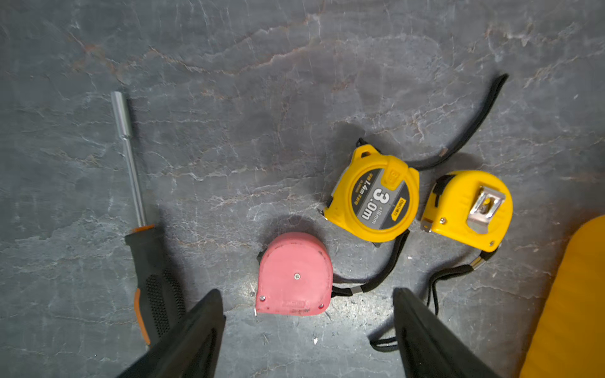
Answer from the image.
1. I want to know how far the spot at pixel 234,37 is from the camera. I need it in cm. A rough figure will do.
17 cm
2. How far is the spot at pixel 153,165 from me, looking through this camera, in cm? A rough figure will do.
18 cm
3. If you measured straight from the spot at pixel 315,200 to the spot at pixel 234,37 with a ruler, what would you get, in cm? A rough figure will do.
14 cm
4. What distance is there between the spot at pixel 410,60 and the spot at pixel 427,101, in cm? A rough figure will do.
3 cm
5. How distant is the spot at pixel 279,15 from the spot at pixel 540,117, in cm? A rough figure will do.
23 cm
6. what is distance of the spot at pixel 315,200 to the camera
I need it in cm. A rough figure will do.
18 cm
